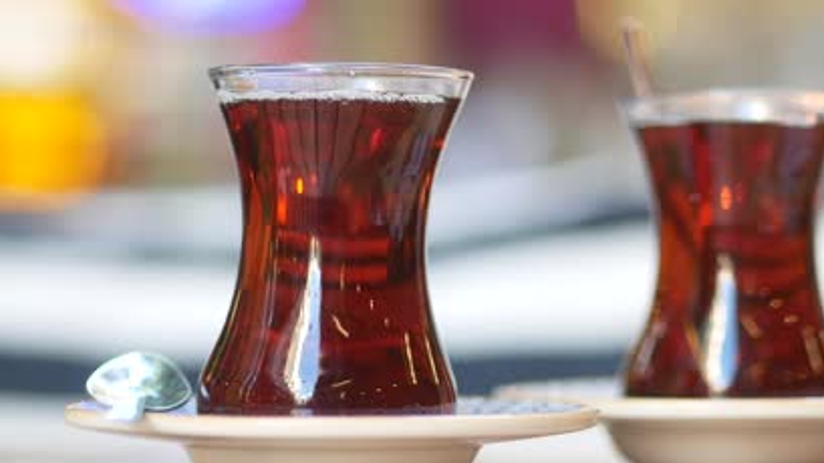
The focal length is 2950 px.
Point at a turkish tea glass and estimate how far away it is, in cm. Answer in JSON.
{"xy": [335, 238], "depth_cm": 65.7}
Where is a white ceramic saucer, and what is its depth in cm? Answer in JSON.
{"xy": [339, 455], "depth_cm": 63.8}
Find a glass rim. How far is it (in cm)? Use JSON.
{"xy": [341, 71], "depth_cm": 64.9}
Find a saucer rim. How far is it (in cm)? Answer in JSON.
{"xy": [339, 427], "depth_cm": 61.0}
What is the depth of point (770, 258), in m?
0.766
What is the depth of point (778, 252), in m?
0.767
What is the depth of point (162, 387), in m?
0.654
